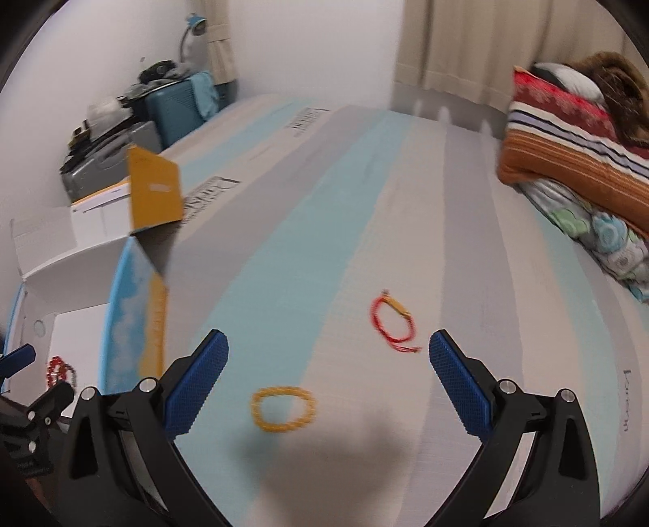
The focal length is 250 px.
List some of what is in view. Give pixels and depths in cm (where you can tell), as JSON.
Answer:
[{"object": "gold tube", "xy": [397, 307], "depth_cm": 32.5}, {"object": "yellow bead bracelet", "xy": [282, 409]}]

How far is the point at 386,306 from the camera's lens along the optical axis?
13.01 inches

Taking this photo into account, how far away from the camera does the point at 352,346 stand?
29.1 cm

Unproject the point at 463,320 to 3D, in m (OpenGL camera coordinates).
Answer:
(0.189, -0.080, -0.316)

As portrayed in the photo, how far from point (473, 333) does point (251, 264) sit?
34.7 centimetres

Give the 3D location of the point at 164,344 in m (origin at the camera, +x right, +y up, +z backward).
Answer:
(-0.230, -0.110, -0.276)

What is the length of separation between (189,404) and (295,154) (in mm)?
703

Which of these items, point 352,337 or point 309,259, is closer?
point 352,337

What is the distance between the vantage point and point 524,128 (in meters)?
0.488

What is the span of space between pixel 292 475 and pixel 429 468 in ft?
0.482

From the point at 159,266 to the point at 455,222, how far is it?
584 mm

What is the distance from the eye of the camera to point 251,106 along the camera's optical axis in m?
0.933

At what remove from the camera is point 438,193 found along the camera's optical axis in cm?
54.8

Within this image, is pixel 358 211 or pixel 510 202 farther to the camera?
pixel 510 202

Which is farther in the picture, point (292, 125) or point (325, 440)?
point (292, 125)

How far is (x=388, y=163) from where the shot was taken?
0.635 metres

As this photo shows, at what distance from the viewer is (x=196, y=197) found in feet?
1.693

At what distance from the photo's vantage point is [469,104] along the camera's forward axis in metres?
0.794
